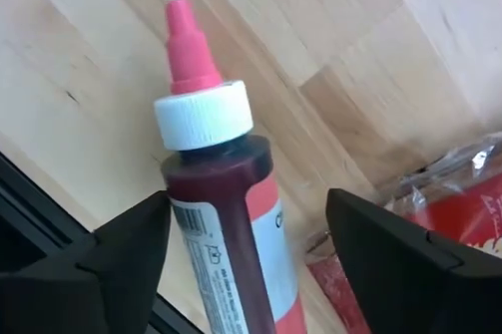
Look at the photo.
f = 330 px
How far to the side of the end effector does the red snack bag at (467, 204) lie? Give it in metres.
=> It's 0.075 m right.
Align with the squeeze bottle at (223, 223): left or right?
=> Hmm, left.
